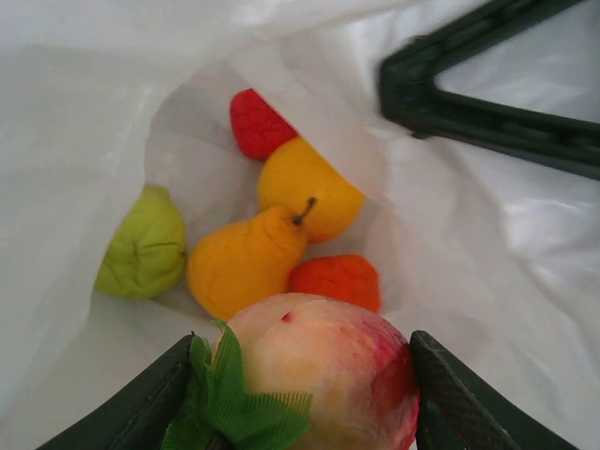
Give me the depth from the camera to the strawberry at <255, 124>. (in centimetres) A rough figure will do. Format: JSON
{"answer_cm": 29}
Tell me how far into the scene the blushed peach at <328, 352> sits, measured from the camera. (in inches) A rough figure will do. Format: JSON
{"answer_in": 3}
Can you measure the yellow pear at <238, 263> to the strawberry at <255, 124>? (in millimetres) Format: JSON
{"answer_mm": 126}
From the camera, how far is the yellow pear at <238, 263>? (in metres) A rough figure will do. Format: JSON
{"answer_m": 0.22}
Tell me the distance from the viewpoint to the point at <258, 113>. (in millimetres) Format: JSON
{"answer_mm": 288}
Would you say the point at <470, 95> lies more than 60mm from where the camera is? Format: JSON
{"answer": true}
